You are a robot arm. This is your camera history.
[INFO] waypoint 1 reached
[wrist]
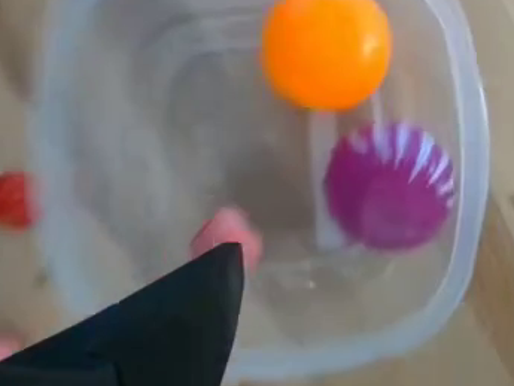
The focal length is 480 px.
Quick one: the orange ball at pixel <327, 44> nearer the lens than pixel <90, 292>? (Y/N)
Y.
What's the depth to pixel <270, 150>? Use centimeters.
Approx. 22.8 centimeters.
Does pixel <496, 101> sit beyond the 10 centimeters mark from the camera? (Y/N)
Y.
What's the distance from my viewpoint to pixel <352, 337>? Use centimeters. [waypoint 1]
Approx. 23.0 centimeters.
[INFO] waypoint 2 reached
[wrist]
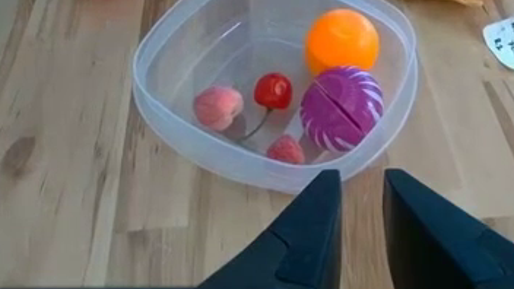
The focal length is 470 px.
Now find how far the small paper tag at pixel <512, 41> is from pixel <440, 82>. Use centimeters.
Approx. 8.7 centimeters.
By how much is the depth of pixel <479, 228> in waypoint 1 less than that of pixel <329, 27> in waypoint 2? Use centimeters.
10.7 centimeters.
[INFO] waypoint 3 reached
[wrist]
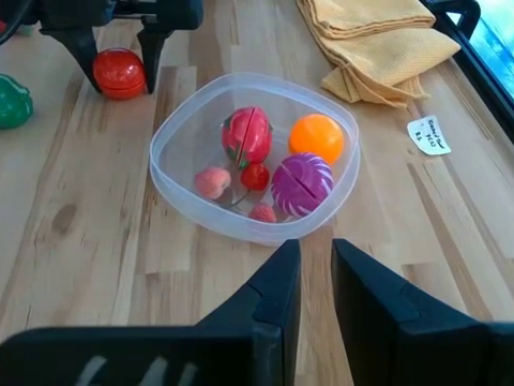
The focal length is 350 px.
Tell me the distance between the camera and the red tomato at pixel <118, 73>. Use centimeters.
Approx. 38.8 centimeters.
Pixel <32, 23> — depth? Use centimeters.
Approx. 35.7 centimeters.
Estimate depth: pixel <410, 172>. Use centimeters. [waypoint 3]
Approx. 35.8 centimeters.
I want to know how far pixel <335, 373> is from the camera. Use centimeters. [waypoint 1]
Approx. 23.2 centimeters.
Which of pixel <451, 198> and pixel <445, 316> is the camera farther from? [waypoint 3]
Pixel <451, 198>.
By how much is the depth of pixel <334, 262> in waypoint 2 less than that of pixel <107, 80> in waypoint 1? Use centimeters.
15.3 centimeters.
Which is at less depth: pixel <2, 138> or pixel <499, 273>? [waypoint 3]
Pixel <499, 273>.
